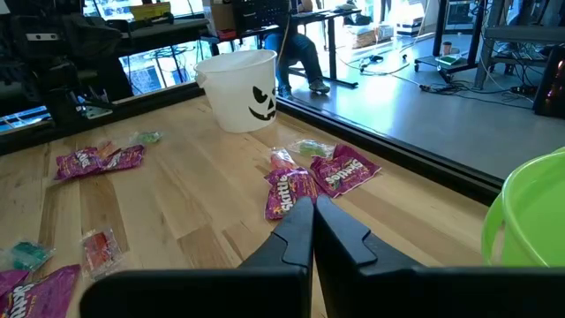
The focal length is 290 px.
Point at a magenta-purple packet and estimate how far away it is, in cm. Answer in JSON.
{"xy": [38, 299], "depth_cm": 25.7}
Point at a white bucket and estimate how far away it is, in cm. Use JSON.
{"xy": [234, 74], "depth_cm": 45.0}
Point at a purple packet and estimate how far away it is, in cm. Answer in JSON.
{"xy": [342, 172], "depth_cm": 36.2}
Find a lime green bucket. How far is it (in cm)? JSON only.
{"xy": [528, 206], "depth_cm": 16.6}
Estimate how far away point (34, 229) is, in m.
0.35
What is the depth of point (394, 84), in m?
3.26
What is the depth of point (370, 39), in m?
4.54
